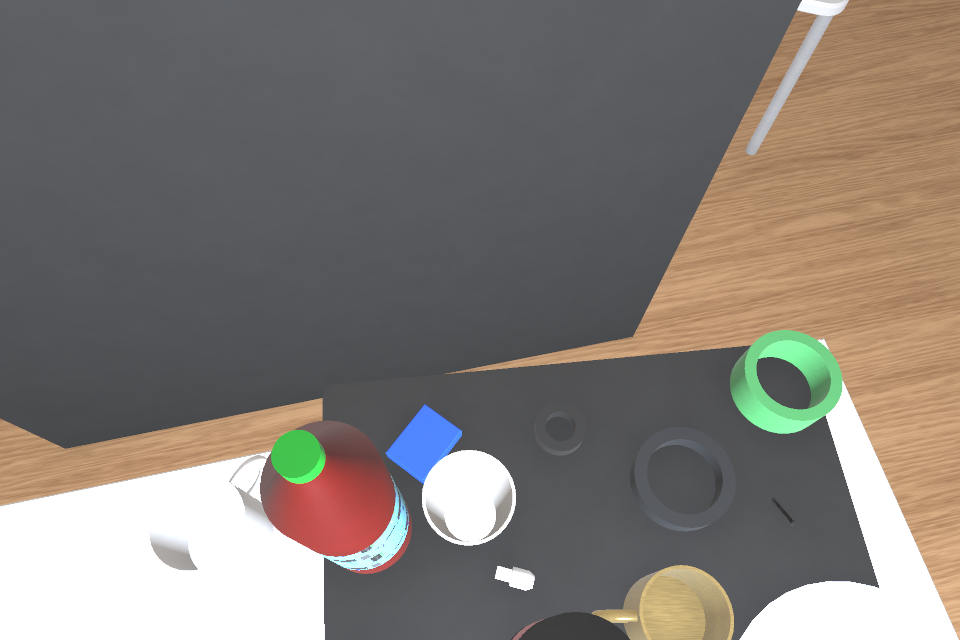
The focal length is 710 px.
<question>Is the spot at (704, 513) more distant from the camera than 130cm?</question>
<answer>no</answer>
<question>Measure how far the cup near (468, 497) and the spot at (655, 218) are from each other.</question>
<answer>about 58.4cm</answer>
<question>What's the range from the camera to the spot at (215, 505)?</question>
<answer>about 72.1cm</answer>
